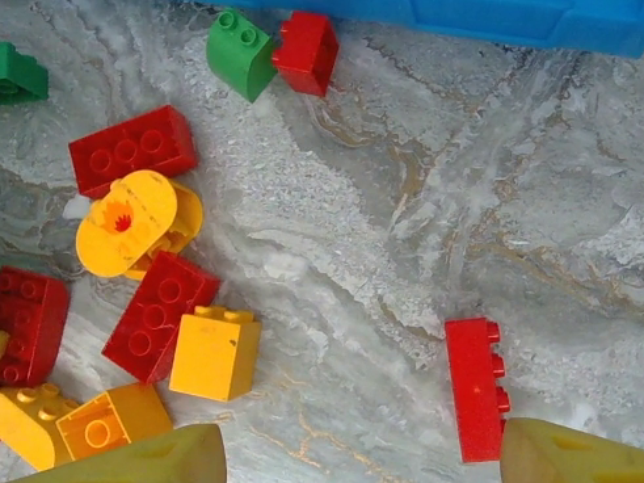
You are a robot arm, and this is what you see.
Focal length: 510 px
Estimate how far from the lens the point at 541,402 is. 24.6 cm.
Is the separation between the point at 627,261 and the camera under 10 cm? No.
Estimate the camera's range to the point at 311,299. 27.9 cm.
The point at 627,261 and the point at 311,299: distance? 16.3 cm.
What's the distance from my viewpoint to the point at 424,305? 26.5 cm.
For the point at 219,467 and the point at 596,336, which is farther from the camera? The point at 596,336.
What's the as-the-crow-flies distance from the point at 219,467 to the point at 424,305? 18.7 cm.
